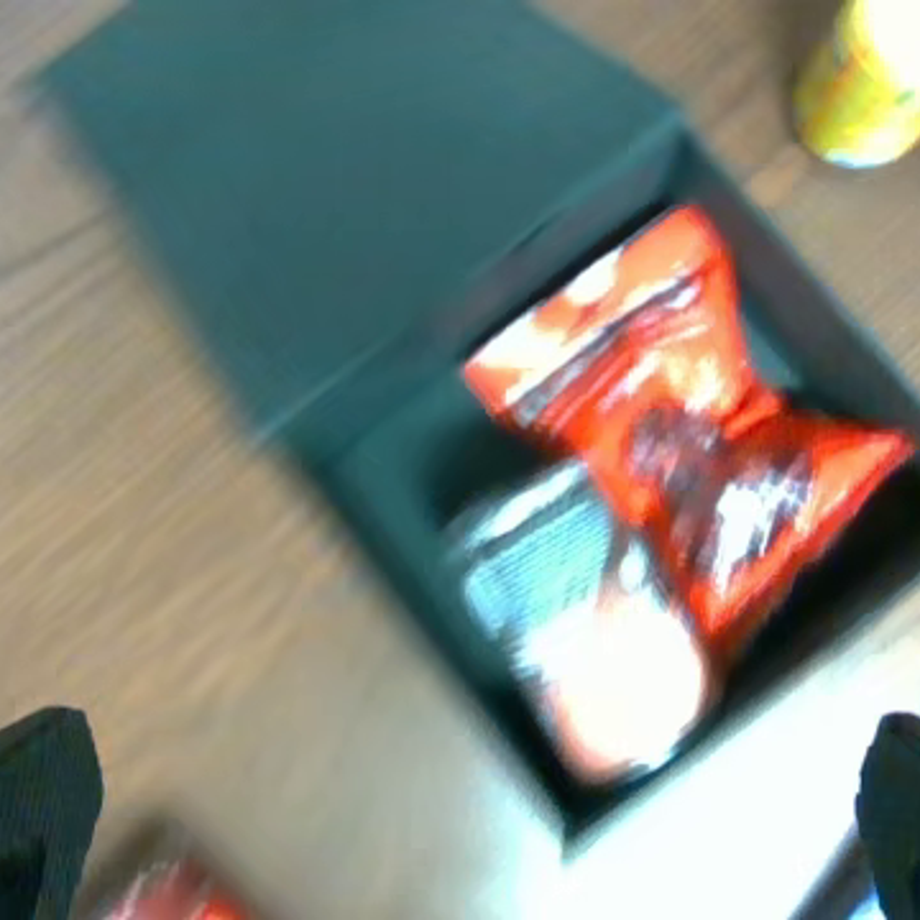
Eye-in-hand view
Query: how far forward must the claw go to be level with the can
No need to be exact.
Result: Still 25 cm.
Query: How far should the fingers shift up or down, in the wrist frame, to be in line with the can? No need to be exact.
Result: Move 7 cm up.
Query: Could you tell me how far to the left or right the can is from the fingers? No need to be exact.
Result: 15 cm to the right or so.
